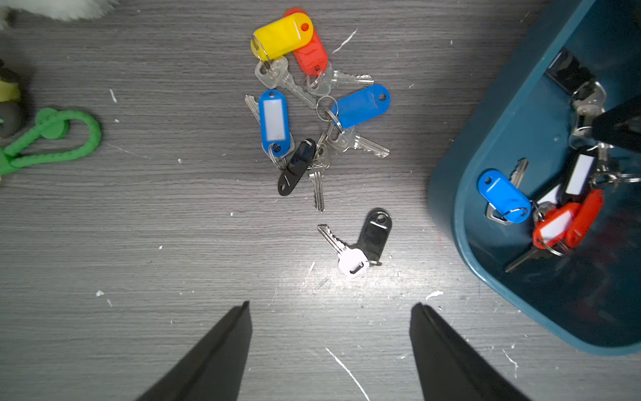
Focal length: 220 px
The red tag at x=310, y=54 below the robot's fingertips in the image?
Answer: no
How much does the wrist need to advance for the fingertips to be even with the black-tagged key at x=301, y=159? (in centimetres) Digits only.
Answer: 10.2
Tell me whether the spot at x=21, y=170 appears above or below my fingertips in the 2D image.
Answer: above
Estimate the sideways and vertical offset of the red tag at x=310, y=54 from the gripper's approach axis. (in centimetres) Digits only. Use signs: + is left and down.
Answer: +1.1, -9.9
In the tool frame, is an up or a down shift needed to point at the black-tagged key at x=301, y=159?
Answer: up
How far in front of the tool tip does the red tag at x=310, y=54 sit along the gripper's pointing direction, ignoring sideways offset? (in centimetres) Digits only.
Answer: 13.3
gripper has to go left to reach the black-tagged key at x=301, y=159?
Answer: yes
